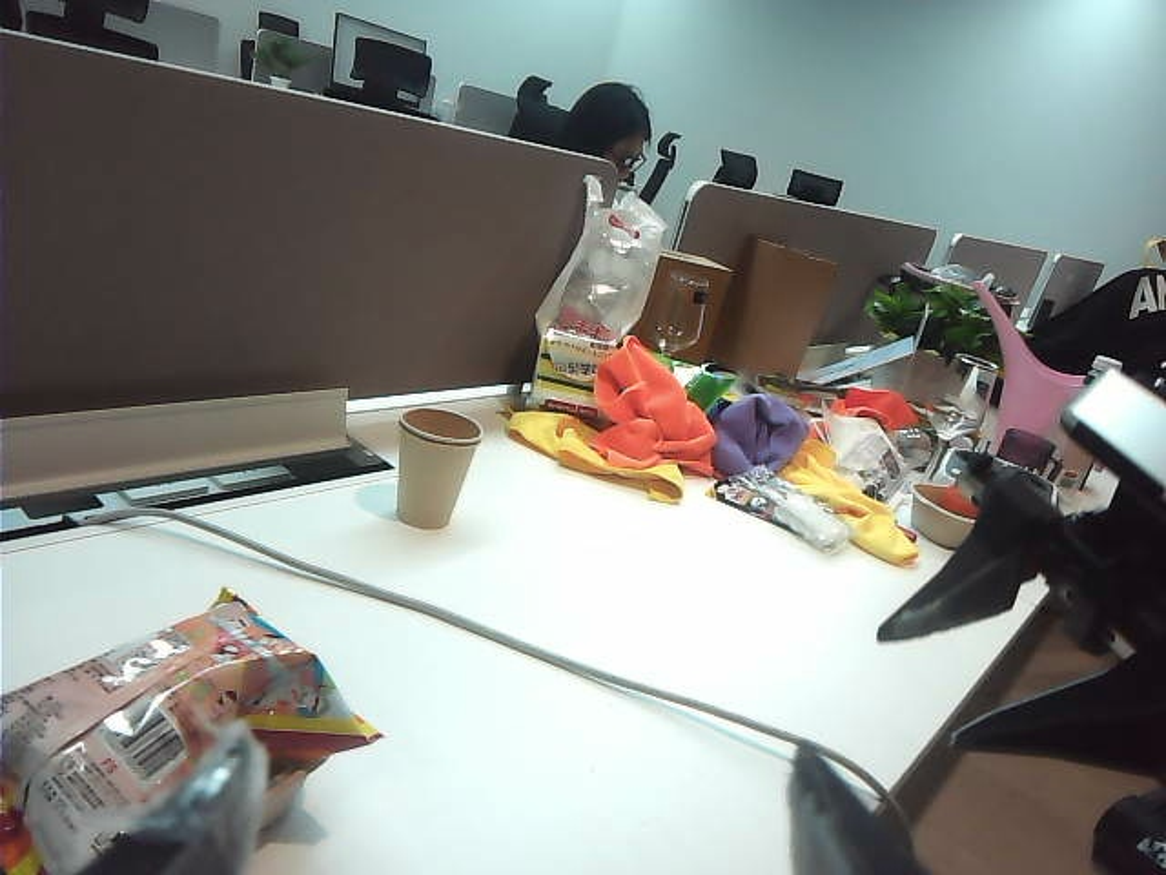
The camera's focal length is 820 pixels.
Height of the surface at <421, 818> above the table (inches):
0
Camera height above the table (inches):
16
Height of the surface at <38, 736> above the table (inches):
4
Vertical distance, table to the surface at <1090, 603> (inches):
11
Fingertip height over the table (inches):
13
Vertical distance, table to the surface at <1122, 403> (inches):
14
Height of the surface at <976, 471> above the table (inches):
11
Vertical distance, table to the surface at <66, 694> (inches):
4
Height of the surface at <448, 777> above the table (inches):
0
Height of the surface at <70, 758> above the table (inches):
4
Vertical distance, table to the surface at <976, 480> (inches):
11
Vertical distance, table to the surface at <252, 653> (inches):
5
